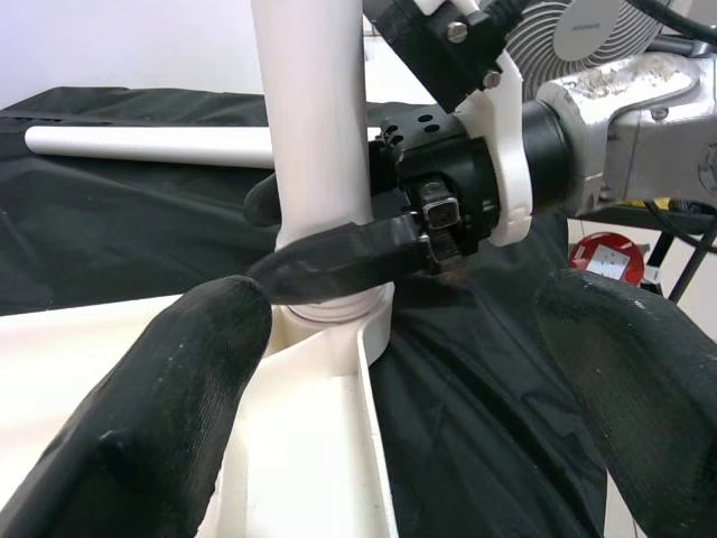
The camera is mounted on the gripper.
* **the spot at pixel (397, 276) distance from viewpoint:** 17.0 cm.
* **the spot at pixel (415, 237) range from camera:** 16.3 cm.
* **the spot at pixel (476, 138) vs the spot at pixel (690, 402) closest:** The spot at pixel (690, 402).
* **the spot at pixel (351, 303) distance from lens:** 19.0 cm.
